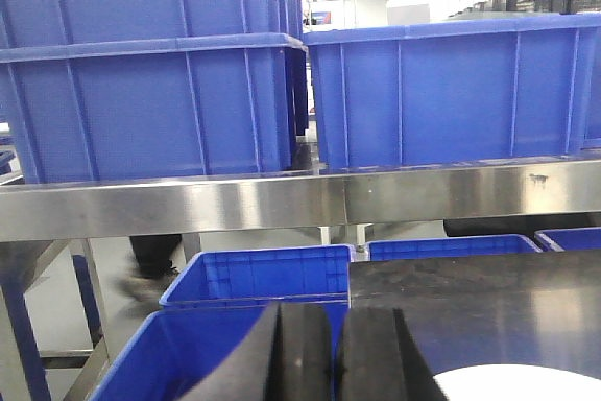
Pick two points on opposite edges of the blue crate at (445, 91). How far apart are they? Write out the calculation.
True size ≈ 31.3 cm
Edge pixels: (316, 101), (589, 81)
Size in pixels = √((589 − 316)² + (101 − 81)²) = 274 px
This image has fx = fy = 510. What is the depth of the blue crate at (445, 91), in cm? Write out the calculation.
Depth = focal length × true size ÷ size in pixels = 510 × 31.3 ÷ 274 = 58.3 cm
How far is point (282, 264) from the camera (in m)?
1.335
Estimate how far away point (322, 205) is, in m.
0.579
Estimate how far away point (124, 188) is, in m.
0.576
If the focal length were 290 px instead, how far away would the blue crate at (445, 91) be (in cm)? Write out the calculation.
Depth = focal length × true size ÷ size in pixels = 290 × 31.3 ÷ 274 = 33.1 cm
